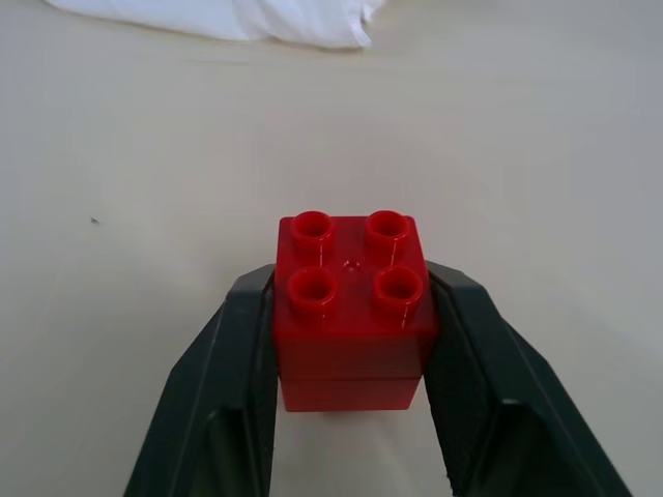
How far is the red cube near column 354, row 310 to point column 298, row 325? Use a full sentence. Measured in 3D, the distance from the red cube near column 354, row 310 to point column 298, row 325 is 1.1cm.
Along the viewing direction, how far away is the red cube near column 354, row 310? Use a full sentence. The range from the camera to the red cube near column 354, row 310 is 7.5cm.
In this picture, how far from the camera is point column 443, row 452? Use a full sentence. Along the camera's viewing axis, point column 443, row 452 is 7.2cm out.
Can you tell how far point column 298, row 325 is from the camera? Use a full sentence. The camera sees point column 298, row 325 at a depth of 7.3cm.
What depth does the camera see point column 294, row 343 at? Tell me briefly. Measured from the camera, point column 294, row 343 is 7.4cm away.
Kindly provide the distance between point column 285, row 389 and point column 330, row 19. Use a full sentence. The direct distance between point column 285, row 389 and point column 330, row 19 works out to 22.5cm.
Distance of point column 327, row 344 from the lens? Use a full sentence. The camera sees point column 327, row 344 at a depth of 7.4cm.
